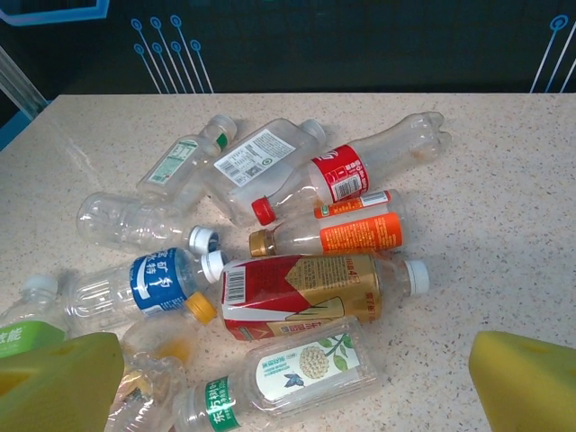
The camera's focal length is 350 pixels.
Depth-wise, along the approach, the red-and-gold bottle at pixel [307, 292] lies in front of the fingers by 168 mm.
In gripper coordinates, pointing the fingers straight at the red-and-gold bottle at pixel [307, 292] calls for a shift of 13 mm to the right and 112 mm down.
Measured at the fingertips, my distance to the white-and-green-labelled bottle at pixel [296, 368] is 185 mm.
